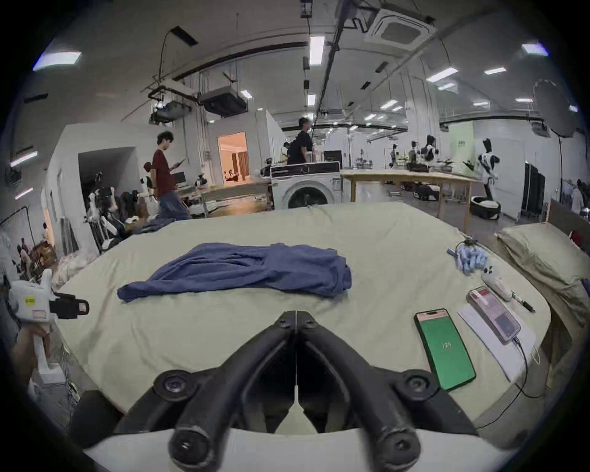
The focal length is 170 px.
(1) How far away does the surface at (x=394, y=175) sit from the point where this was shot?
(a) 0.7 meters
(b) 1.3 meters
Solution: b
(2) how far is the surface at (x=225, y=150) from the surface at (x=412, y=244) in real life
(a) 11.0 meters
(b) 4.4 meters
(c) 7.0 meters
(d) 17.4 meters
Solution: c
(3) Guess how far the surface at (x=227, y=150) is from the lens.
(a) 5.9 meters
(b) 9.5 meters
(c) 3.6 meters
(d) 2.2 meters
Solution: a
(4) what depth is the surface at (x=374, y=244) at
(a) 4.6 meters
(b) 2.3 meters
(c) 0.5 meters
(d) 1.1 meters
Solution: c
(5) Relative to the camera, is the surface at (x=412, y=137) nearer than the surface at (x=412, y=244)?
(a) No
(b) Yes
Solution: a
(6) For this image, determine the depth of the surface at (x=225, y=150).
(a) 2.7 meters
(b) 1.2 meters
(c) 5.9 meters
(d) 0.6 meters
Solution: c
